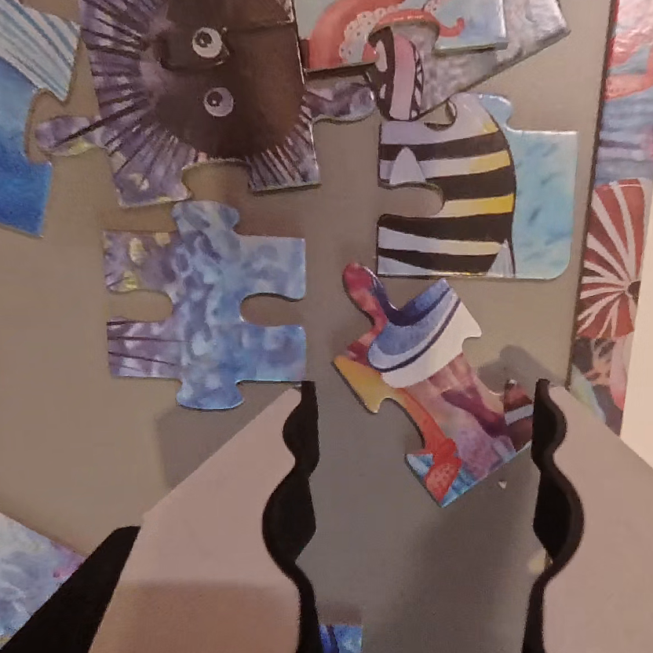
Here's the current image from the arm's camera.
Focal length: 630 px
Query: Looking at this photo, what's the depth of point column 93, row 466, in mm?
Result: Somewhere near 165 mm.
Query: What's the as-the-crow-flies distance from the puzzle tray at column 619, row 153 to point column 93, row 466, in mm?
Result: Close to 150 mm.
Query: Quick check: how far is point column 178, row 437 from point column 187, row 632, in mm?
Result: That's roughly 93 mm.
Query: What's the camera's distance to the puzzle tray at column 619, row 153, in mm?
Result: About 153 mm from the camera.
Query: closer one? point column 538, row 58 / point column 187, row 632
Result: point column 187, row 632
